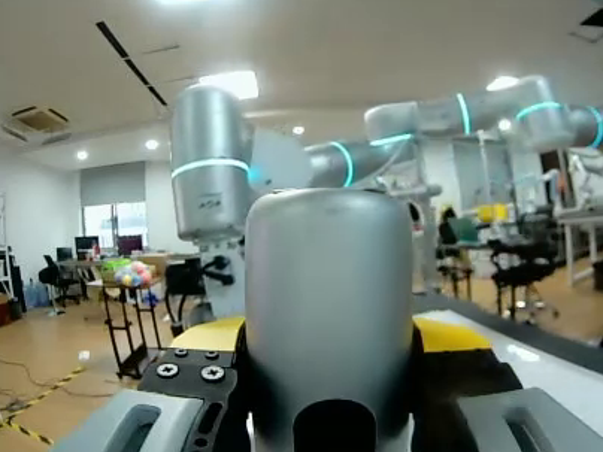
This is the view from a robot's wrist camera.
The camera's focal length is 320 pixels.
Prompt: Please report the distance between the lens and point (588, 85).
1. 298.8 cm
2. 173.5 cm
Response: 1

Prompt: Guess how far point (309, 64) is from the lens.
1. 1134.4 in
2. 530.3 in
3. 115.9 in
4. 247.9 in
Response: 3

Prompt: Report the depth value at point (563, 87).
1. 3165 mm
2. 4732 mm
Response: 1

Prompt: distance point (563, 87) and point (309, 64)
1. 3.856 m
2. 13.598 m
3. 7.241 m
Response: 1

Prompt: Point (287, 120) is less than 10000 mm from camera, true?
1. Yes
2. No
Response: 1

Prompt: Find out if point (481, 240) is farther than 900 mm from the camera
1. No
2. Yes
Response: 2

